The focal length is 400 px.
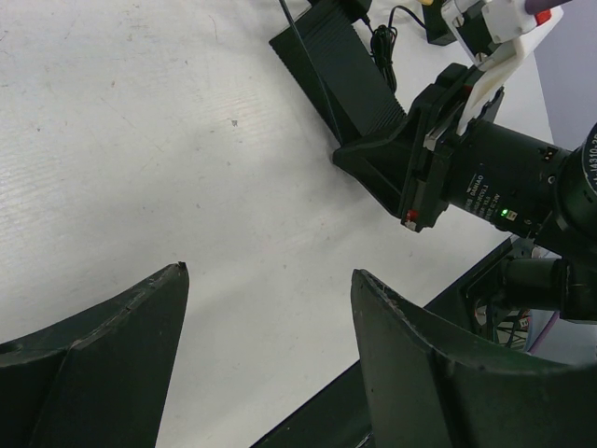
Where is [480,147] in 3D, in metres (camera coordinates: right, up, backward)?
(0.108, 0.045, -0.243)

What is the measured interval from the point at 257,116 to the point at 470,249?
1.026 feet

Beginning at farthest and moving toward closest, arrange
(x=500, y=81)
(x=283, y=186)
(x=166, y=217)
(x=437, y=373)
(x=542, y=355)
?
(x=542, y=355) > (x=283, y=186) > (x=166, y=217) > (x=500, y=81) > (x=437, y=373)

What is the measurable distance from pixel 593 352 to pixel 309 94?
70.3cm

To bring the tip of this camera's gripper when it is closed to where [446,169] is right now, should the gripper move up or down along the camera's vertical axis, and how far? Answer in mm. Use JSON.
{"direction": "up", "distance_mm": 51}

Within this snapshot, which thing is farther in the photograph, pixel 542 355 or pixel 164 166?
pixel 542 355

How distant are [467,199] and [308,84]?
0.157 metres

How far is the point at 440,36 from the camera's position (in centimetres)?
44.6

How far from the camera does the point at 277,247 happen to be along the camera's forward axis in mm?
310

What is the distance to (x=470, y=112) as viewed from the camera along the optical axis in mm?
227

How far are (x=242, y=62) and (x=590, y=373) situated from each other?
304 mm

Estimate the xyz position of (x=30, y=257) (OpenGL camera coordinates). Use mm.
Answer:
(-144, -18, -209)

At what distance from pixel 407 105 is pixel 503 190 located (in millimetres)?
212

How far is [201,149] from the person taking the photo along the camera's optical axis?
276mm

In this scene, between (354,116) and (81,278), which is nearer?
(81,278)

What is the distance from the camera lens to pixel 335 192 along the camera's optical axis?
0.352 metres

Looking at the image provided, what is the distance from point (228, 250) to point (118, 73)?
13.4 cm

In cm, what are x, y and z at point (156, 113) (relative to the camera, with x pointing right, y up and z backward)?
(-9.2, 7.2, -25.8)

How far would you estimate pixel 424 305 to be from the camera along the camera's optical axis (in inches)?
16.59

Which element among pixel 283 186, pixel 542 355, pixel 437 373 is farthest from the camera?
pixel 542 355

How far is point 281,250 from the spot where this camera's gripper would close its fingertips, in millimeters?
163

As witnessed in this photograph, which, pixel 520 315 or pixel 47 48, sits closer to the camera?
pixel 47 48

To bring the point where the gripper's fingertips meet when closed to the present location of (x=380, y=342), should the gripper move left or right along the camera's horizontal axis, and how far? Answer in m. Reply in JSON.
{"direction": "right", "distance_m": 0.033}

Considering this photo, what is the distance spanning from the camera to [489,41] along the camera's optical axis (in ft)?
0.652

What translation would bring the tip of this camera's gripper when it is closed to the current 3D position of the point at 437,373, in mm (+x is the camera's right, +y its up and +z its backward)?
(34, -6, 83)

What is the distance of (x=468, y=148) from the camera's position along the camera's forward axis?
0.246 metres

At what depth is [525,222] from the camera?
0.784ft
